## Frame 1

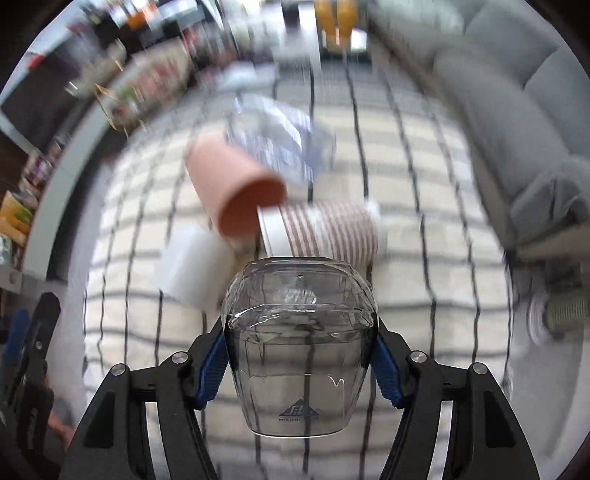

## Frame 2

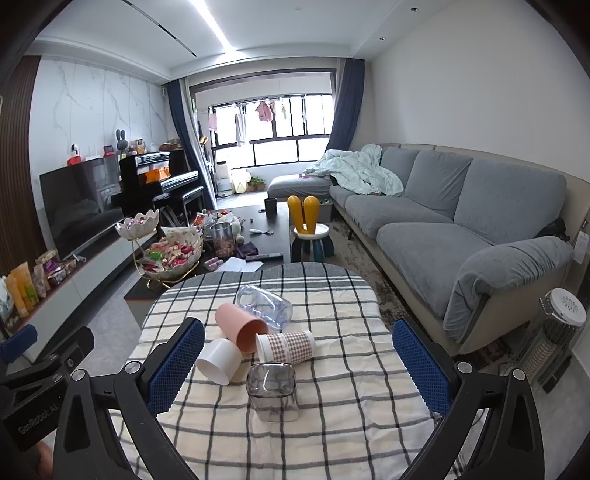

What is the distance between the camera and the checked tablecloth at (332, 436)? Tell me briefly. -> The depth is 24.3 cm.
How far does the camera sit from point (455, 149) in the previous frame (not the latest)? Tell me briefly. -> Depth: 22.0 cm.
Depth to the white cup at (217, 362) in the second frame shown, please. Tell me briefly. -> 31.4 cm.
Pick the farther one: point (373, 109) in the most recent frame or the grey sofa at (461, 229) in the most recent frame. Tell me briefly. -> Point (373, 109) in the most recent frame is deeper.
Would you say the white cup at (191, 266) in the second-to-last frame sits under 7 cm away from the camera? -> Nope
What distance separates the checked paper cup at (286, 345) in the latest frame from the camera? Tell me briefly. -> 34.7 cm or so.
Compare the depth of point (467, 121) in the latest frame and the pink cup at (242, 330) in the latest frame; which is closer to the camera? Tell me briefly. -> The closer one is the pink cup at (242, 330) in the latest frame.
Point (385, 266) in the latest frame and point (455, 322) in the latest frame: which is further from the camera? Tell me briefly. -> Looks like point (385, 266) in the latest frame.
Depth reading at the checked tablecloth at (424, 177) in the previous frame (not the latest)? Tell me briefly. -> That's 21.2 cm.
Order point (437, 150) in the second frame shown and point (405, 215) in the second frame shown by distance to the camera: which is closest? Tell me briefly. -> Point (405, 215) in the second frame shown is nearer.
